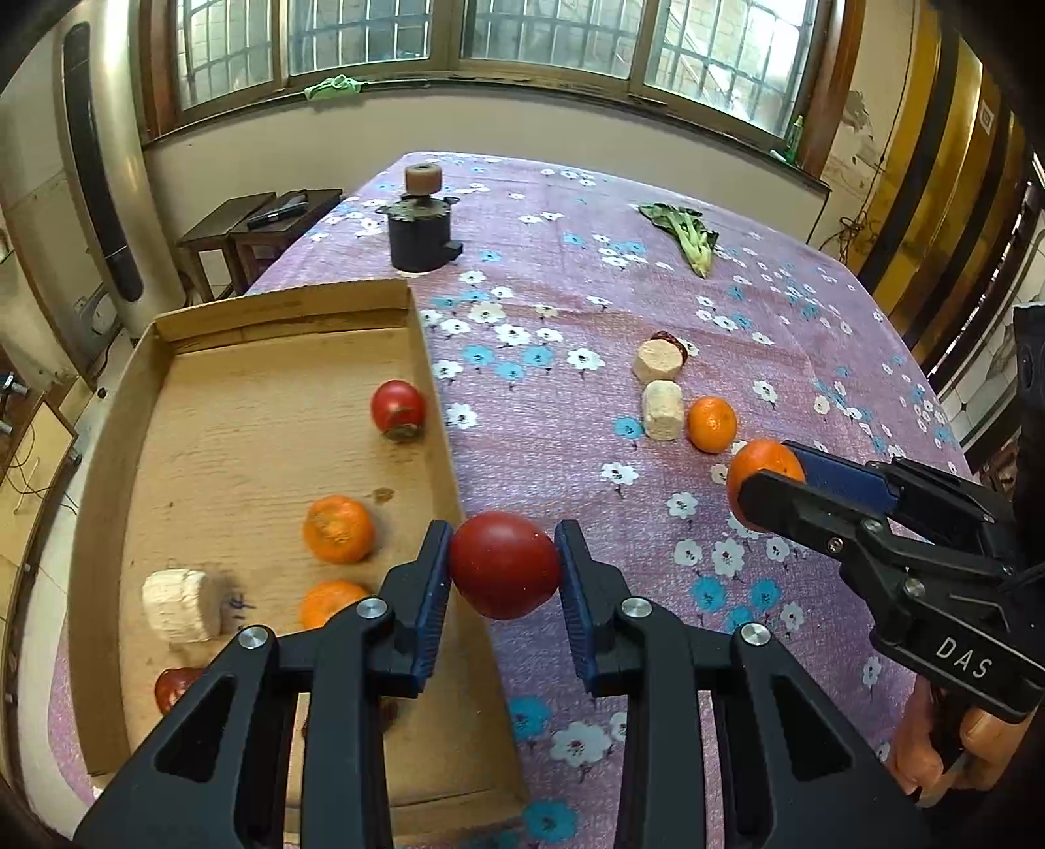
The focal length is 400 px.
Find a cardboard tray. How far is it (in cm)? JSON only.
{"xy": [370, 464], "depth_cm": 20.9}
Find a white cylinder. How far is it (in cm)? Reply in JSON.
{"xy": [180, 605], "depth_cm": 11.4}
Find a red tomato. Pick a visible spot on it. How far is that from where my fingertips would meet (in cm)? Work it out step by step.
Where the fingertips would meet: at (502, 533), depth ≈ 13.1 cm
Red tomato: at (505, 565), depth ≈ 9.9 cm
Forward = object depth - fingertip depth = 9.9 - 13.1 = -3.2 cm
Right of the fingertips ≈ 0.1 cm
Down from the fingertips ≈ 0.1 cm
Straight-line distance = √(forward² + right² + down²) = √((-3.2)² + 0.1² + 0.1²) = 3.2 cm
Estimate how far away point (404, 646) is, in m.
0.071
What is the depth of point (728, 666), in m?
0.061
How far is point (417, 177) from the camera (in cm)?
28.6
